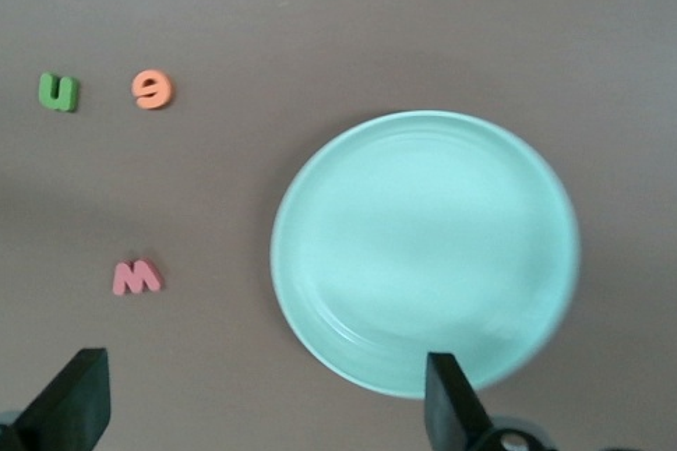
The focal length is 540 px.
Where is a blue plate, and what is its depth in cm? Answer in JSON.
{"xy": [426, 229], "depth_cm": 37.3}
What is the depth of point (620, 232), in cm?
36.9
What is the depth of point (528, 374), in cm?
39.2
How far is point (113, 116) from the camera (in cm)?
38.3
